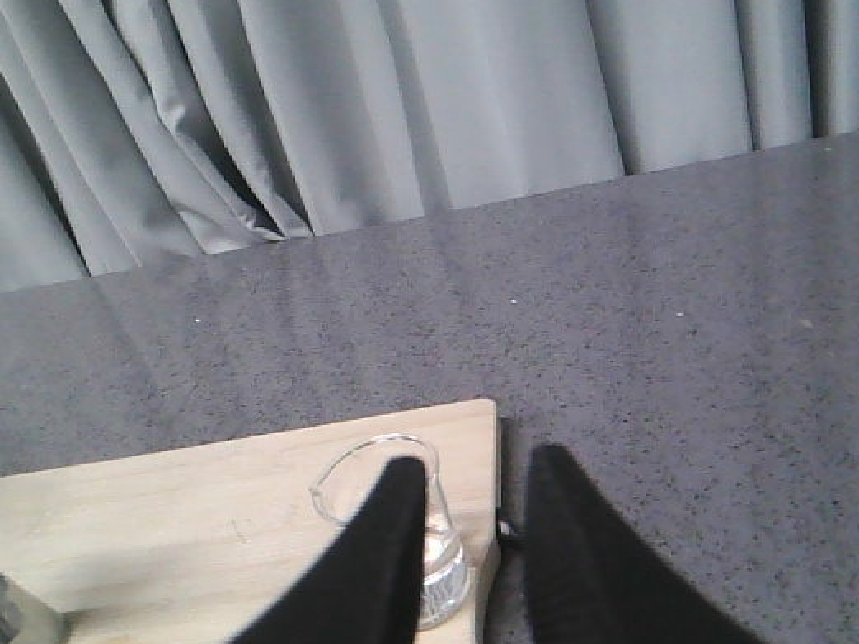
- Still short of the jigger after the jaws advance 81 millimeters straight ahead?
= Yep
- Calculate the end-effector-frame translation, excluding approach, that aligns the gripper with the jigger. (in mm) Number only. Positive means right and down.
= (-189, +179)
